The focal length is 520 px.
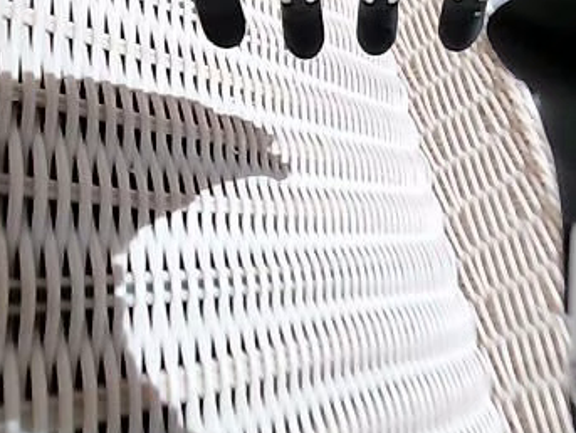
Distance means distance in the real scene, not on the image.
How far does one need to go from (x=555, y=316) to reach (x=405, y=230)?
8.5 cm

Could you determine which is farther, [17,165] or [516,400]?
[516,400]

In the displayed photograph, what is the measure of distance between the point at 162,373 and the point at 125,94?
92 mm

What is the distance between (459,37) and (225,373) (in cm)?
12.6

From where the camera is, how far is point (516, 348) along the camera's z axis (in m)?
0.26

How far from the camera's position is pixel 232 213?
19.3 cm

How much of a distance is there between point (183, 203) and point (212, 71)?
0.06 metres

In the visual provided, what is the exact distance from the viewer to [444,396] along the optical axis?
0.24 m

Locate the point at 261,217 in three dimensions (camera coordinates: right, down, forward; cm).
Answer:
(-1.0, 0.0, 20.2)

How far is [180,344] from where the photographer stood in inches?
6.38

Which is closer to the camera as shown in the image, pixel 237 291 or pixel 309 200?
pixel 237 291

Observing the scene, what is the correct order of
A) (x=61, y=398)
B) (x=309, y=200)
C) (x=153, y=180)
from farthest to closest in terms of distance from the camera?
(x=309, y=200) > (x=153, y=180) > (x=61, y=398)

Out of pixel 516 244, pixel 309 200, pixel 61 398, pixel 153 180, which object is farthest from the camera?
pixel 516 244

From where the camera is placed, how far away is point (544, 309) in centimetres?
26.0

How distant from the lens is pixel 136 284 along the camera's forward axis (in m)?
0.16

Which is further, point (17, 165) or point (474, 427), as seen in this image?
point (474, 427)

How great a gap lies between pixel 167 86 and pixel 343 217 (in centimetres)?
9.4

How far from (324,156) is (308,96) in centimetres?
3.2

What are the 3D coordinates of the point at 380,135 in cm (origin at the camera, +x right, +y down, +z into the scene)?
(5.0, -4.4, 27.9)

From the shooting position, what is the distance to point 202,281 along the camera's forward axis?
17.5 centimetres

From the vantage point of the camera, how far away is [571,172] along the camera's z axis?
0.205ft

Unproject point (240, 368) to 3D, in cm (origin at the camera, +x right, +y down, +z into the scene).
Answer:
(-1.5, 4.9, 17.4)

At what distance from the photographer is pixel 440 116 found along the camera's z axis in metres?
0.30
